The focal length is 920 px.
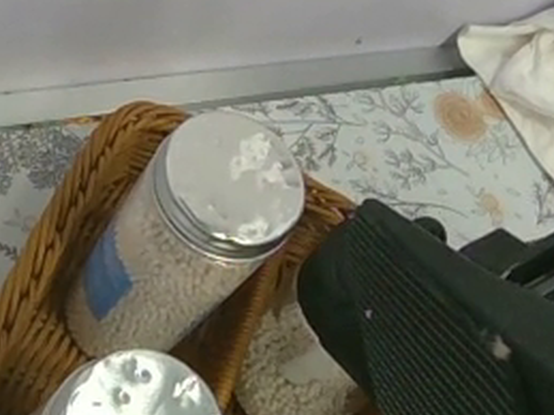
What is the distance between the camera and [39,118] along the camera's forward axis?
0.520m

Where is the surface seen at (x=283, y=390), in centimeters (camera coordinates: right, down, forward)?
(0.1, 8.5, 45.0)

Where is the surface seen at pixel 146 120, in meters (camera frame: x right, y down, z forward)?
(-0.067, -0.044, 0.460)

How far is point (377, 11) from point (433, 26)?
6.9cm

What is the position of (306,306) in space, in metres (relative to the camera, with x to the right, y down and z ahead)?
(0.011, 0.042, 0.410)

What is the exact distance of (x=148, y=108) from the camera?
0.465 m

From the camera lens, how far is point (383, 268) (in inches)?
5.29

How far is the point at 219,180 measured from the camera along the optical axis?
13.41 inches

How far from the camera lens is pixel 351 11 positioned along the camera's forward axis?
604 mm

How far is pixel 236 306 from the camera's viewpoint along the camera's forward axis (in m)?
0.453

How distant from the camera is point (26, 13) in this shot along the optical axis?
1.510ft

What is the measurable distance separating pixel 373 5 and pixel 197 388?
0.368 metres

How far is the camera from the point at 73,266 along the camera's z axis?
458mm

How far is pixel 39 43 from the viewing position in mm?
491

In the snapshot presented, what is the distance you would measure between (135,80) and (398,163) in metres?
0.178

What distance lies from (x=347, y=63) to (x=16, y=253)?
28.5cm
